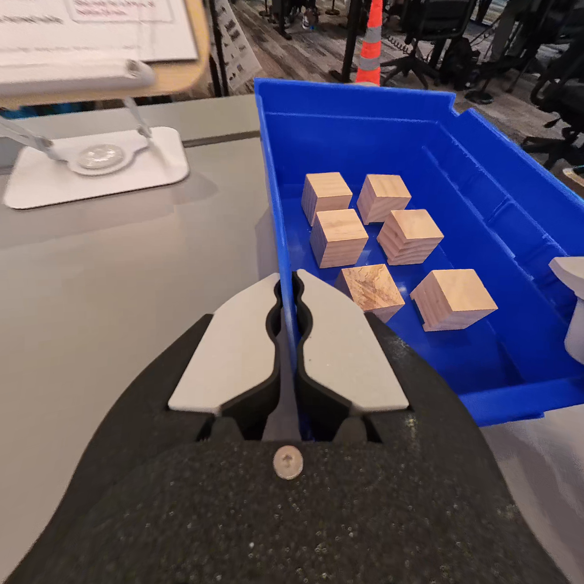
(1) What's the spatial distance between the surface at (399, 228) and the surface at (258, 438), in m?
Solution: 0.21 m
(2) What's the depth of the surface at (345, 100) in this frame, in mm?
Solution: 245 mm
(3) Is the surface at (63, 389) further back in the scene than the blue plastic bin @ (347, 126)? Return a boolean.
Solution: false
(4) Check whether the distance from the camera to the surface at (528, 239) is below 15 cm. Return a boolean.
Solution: false
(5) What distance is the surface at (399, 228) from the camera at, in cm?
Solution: 23 cm
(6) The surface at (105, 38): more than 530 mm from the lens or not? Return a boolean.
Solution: false
